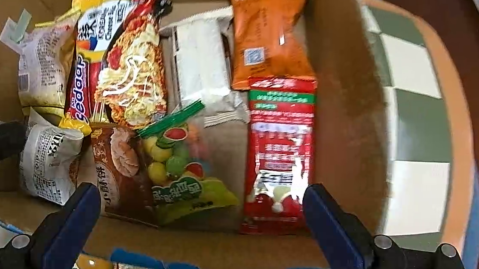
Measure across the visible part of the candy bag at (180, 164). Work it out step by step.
Actual span: about 8.1 cm
Endpoints: (164, 118), (197, 211)
Apparent span = sqrt((197 - 164)^2 + (211 - 118)^2) = 99 px
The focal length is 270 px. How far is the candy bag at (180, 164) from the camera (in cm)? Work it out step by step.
Depth = focal length * actual span / apparent span = 270 * 8.1 / 99 = 22.1 cm
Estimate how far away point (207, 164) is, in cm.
20.4
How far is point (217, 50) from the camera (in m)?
0.231
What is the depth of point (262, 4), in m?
0.231
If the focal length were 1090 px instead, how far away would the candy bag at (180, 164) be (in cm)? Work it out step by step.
Depth = focal length * actual span / apparent span = 1090 * 8.1 / 99 = 89.2 cm
